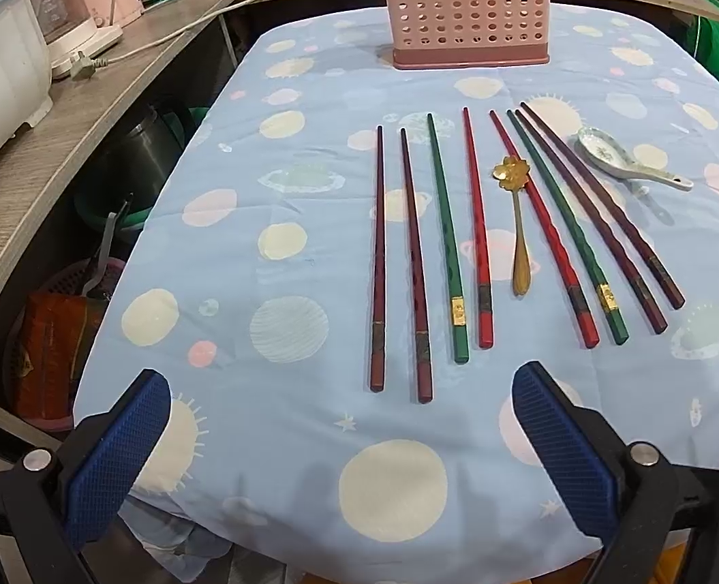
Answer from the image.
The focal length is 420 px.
The blue tablecloth at (310, 471) or pixel (214, 53): which one is farther away from the camera?
Answer:
Pixel (214, 53).
Which is the closer of the two, the white ceramic spoon at (620, 161) or the pink perforated utensil holder at (463, 5)?
Answer:
The white ceramic spoon.
What's the depth of the gold flower-headed spoon at (519, 233) in this frame, in cm?
Answer:
About 26.5 cm.
The wooden counter at (17, 206) from the white ceramic spoon at (620, 161), distance, in cm?
Answer:
About 50.7 cm.
Is pixel (205, 462) nearer to the point the photo was taken from than the wooden counter at (17, 206)?
Answer:
Yep.
How far does pixel (93, 456) lie from the point of view of this shot, in cm?
Answer:
About 6.9 cm.
